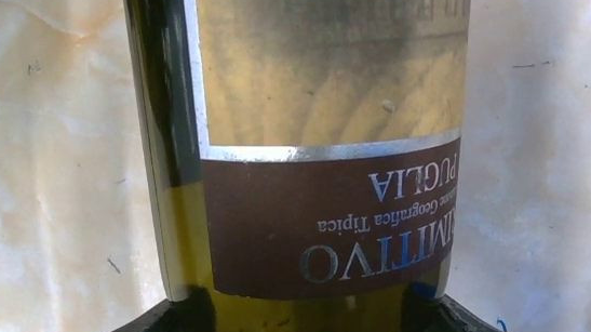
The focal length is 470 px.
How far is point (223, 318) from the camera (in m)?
0.10
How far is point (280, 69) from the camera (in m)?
0.08
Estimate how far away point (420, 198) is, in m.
0.10
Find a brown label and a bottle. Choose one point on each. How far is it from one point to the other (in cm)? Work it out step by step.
Brown label: pixel (328, 227), depth ≈ 9.3 cm
Bottle: pixel (299, 62), depth ≈ 8.4 cm
Difference across the image ≈ 3.0 cm
Depth difference = 9.3 - 8.4 = 0.9 cm
Distance = √(difference across the image² + depth difference²) = √(3.0² + 0.9²) = 3.1 cm
